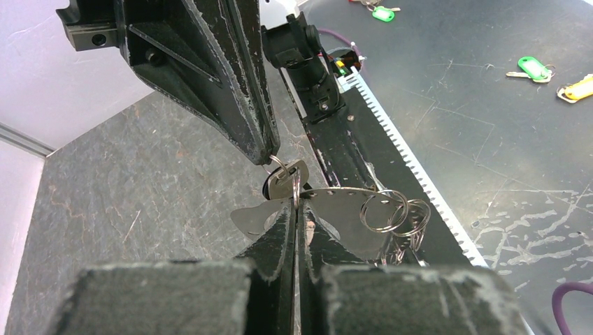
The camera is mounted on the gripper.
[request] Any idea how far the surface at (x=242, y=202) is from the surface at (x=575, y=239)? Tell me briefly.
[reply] Straight line: 17.6 inches.
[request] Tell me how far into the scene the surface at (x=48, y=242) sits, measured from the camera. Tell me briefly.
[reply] Roughly 26.1 inches from the viewpoint.
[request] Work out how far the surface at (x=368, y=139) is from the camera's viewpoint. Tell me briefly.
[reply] That's 19.0 inches.
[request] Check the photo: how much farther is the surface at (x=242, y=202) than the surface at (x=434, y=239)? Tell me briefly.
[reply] My estimate is 5.5 inches.
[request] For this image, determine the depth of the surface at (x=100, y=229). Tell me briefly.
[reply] Looks like 24.5 inches.
